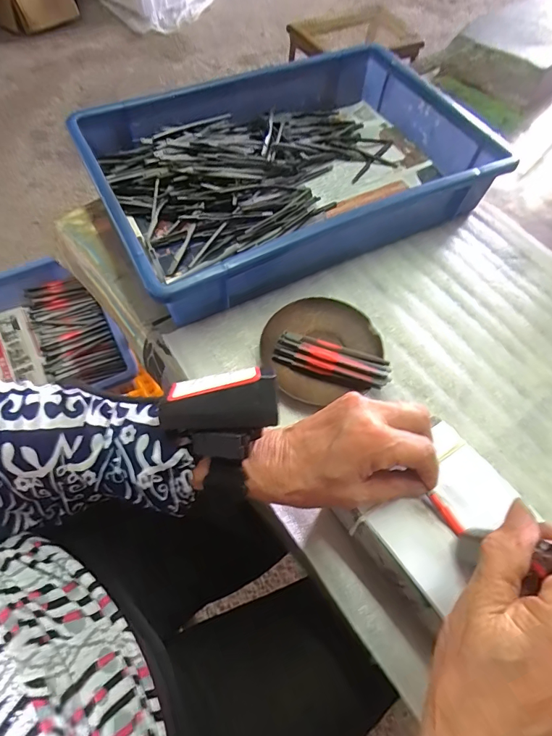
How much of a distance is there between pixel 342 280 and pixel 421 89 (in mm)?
289

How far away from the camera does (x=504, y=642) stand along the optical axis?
17.5cm

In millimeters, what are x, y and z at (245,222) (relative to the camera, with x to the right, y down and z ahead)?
(-35, -166, 463)

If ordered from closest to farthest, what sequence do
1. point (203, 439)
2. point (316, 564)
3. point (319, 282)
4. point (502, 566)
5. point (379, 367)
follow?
1. point (502, 566)
2. point (203, 439)
3. point (316, 564)
4. point (379, 367)
5. point (319, 282)

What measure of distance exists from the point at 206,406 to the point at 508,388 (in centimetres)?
30.9

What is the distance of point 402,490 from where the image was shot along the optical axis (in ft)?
0.869

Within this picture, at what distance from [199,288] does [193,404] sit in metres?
0.152

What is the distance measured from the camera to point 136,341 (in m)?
0.436

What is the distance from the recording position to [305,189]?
1.654 feet

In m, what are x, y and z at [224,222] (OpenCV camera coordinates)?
(-0.058, -0.167, 0.466)

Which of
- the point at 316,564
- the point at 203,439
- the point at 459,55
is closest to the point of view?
the point at 203,439

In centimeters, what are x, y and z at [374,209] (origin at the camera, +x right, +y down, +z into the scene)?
(9.6, -15.3, 39.4)

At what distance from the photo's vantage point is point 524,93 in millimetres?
628

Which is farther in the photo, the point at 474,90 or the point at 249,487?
the point at 474,90

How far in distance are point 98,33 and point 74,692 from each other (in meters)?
2.353

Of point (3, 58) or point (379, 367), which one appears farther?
point (3, 58)

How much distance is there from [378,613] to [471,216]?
45.4 centimetres

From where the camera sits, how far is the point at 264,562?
42.2 cm

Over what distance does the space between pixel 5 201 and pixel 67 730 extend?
1.542 m

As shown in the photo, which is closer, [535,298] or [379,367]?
[379,367]

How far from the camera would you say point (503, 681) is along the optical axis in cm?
17.0

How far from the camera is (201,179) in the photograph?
47.3cm

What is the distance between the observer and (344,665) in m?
0.317
